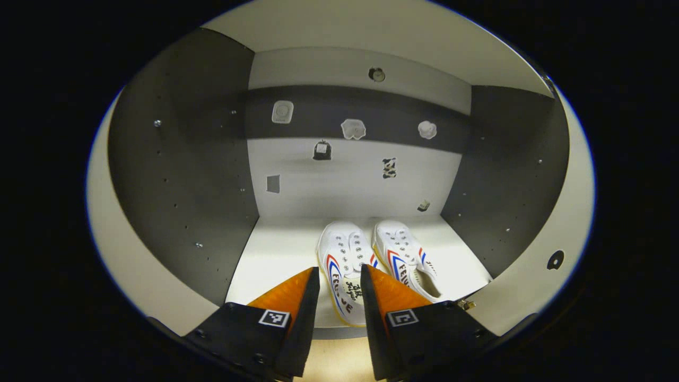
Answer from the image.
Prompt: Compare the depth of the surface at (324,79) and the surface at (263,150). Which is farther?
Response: the surface at (263,150)

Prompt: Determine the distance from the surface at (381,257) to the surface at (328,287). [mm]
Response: 106mm

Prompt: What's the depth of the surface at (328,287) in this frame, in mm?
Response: 224mm

